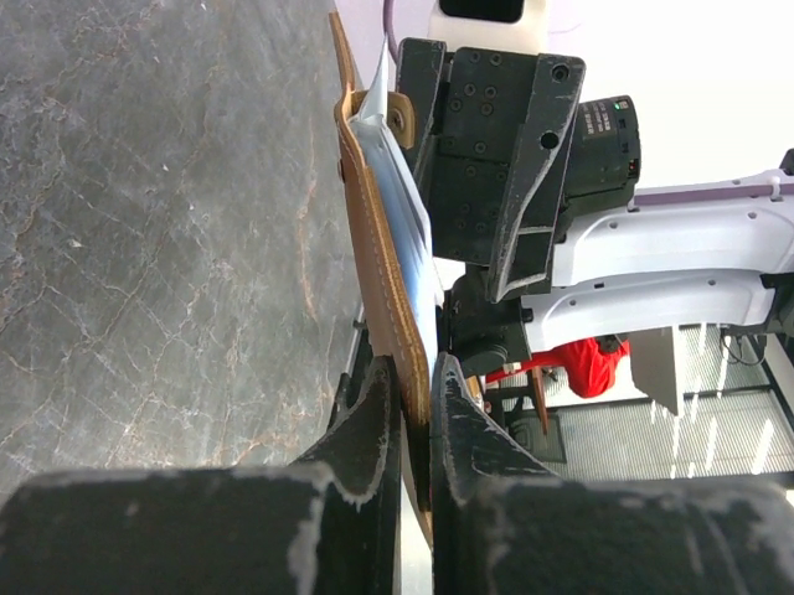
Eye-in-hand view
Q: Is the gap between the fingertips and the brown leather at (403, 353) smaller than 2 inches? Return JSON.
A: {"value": true}
